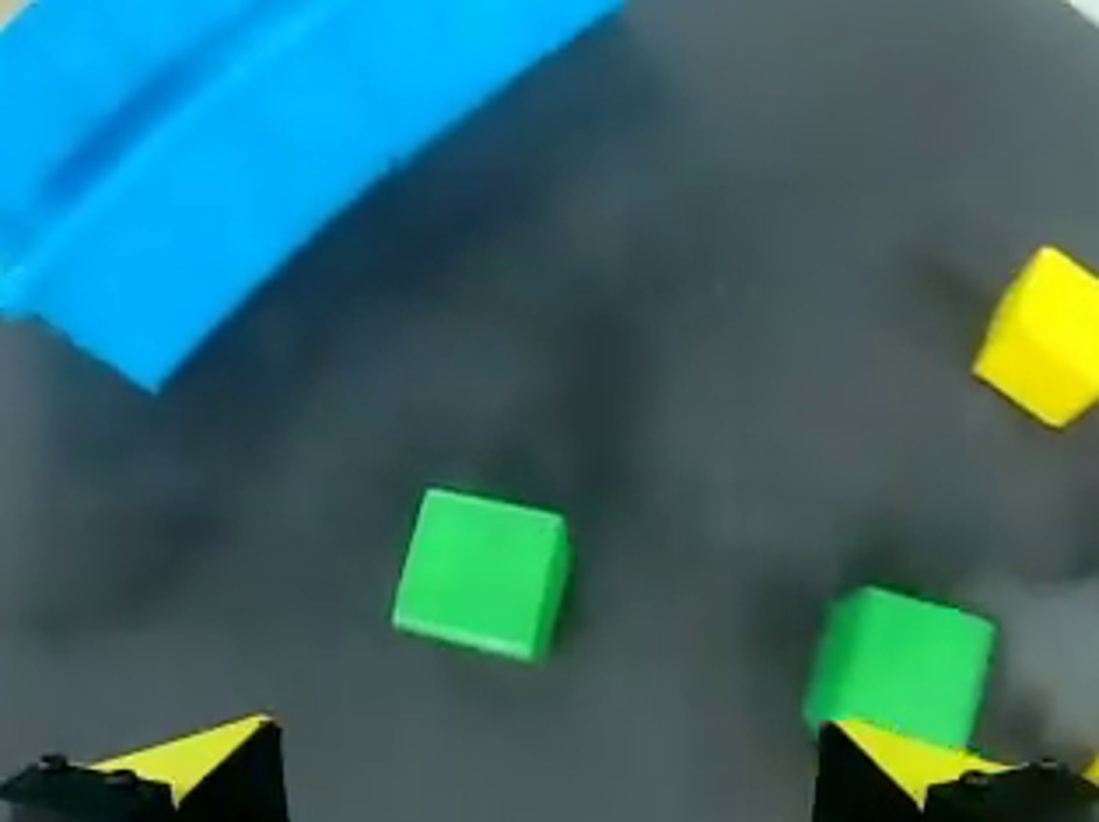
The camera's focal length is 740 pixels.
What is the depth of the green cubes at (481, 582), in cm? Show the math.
Real span ≈ 3.1 cm
Opposite edges: (465, 649), (502, 503)
Span in the image = √((502 - 465)² + (649 - 503)²) = 151 px
Depth = focal length · real span / span in the image = 740 · 3.1 / 151 = 15.2 cm
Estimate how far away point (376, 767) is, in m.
0.165
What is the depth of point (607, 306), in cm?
19.5
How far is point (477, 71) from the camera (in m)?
0.211
